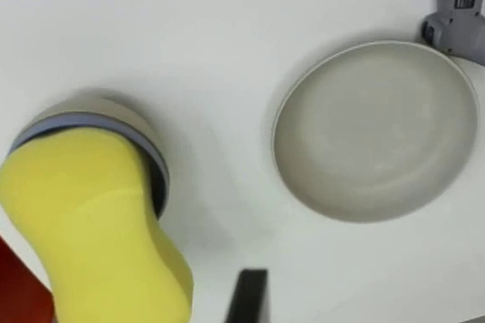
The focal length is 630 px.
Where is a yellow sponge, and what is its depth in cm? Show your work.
Pixel: (74, 195)
Edges: (44, 267), (155, 215)
Apparent size = sqrt((155 - 44)^2 + (267 - 215)^2) = 123 px
Real size: about 11.0 cm
Depth = focal length * real size / apparent size = 630 * 11.0 / 123 = 56.3 cm
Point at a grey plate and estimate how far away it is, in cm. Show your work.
Pixel: (374, 127)
Edges: (283, 177), (471, 84)
Apparent size = sqrt((471 - 283)^2 + (177 - 84)^2) = 210 px
Real size: about 22.6 cm
Depth = focal length * real size / apparent size = 630 * 22.6 / 210 = 67.8 cm
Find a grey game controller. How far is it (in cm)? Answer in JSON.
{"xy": [466, 34], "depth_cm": 62.6}
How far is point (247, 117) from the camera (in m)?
0.688
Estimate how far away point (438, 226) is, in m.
0.834
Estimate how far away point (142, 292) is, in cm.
59.5
